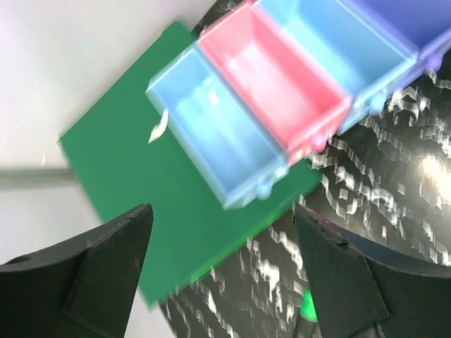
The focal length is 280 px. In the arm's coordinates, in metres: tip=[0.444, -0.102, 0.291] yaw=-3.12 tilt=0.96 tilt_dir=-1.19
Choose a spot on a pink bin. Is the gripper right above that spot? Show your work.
Pink bin: at (294, 98)
Going straight down, the gripper lands at: (297, 189)
Offset right in the image ≈ -0.007 m
Offset up in the image ≈ 0.112 m
Image right, in the arm's axes = (cos(yaw), sin(yaw)) = (cos(-3.12), sin(-3.12)) = (-1.000, -0.022)
Image up, in the arm's axes = (-sin(yaw), cos(yaw)) = (0.022, -1.000)
Move = offset right × image right + offset up × image up = -0.007 × (-1.000, -0.022) + 0.112 × (0.022, -1.000) = (0.009, -0.112) m
Target = tip + move = (0.444, -0.102) + (0.009, -0.112) = (0.453, -0.214) m
Length of the move = √(0.009² + (-0.112)²) = 0.112 m
Lined up (within 0.02 m)? 0.112 ≥ 0.02, so no
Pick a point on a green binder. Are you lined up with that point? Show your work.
Green binder: at (124, 172)
Going straight down, the gripper lands at: (297, 189)
Offset right in the image ≈ -0.259 m
Offset up in the image ≈ 0.020 m
Image right, in the arm's axes = (cos(yaw), sin(yaw)) = (cos(-3.12), sin(-3.12)) = (-1.000, -0.022)
Image up, in the arm's axes = (-sin(yaw), cos(yaw)) = (0.022, -1.000)
Move = offset right × image right + offset up × image up = -0.259 × (-1.000, -0.022) + 0.020 × (0.022, -1.000) = (0.259, -0.014) m
Target = tip + move = (0.444, -0.102) + (0.259, -0.014) = (0.703, -0.116) m
Length of the move = √(0.259² + (-0.014)²) = 0.259 m
Lined up (within 0.02 m)? 0.259 ≥ 0.02, so no
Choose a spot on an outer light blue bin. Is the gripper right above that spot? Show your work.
Outer light blue bin: at (238, 158)
Going straight down, the gripper lands at: (297, 189)
Offset right in the image ≈ -0.073 m
Offset up in the image ≈ 0.038 m
Image right, in the arm's axes = (cos(yaw), sin(yaw)) = (cos(-3.12), sin(-3.12)) = (-1.000, -0.022)
Image up, in the arm's axes = (-sin(yaw), cos(yaw)) = (0.022, -1.000)
Move = offset right × image right + offset up × image up = -0.073 × (-1.000, -0.022) + 0.038 × (0.022, -1.000) = (0.074, -0.036) m
Target = tip + move = (0.444, -0.102) + (0.074, -0.036) = (0.518, -0.138) m
Length of the move = √(0.074² + (-0.036)²) = 0.082 m
Lined up (within 0.02 m)? 0.082 ≥ 0.02, so no
